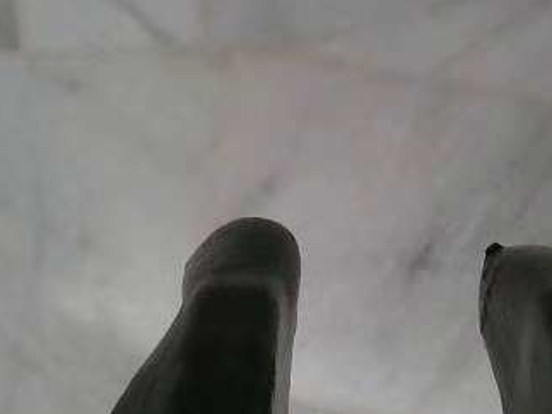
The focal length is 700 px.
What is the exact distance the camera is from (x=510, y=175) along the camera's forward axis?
2.046ft

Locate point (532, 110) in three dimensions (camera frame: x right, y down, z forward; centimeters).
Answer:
(23.4, -8.8, 61.8)

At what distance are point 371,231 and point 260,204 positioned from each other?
0.111 m

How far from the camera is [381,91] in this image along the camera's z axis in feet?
2.128

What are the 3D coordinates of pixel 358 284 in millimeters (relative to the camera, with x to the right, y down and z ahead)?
(78, 74, 657)

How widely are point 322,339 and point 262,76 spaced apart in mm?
260

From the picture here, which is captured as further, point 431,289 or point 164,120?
point 164,120

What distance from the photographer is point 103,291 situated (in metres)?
0.716

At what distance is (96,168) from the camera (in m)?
0.715

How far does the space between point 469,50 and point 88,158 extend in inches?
15.36

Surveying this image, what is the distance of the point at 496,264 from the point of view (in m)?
0.132

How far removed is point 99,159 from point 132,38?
12.6 cm

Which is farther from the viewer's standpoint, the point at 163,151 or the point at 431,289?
the point at 163,151

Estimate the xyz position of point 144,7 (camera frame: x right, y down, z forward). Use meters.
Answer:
(-0.131, -0.199, 0.700)

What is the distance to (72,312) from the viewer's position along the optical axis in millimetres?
723

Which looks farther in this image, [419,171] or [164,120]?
[164,120]

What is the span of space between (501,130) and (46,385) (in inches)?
20.42

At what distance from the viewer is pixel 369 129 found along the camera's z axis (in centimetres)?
65.2

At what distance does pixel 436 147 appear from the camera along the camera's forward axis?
2.094 feet

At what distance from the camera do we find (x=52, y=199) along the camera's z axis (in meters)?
0.726

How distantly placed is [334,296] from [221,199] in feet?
0.475
